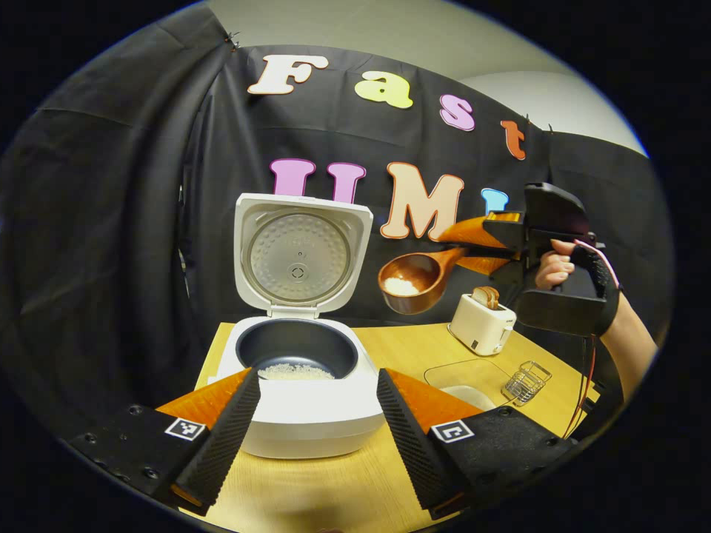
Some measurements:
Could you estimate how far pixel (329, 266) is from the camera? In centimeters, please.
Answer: 42.3 centimeters
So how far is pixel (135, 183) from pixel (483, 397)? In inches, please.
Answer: 38.7 inches
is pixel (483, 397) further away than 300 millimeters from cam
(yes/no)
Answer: Yes
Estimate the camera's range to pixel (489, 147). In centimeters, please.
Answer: 76.9 centimeters
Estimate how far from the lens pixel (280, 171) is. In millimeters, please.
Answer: 668 millimeters
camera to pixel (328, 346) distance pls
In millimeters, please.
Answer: 424 millimeters
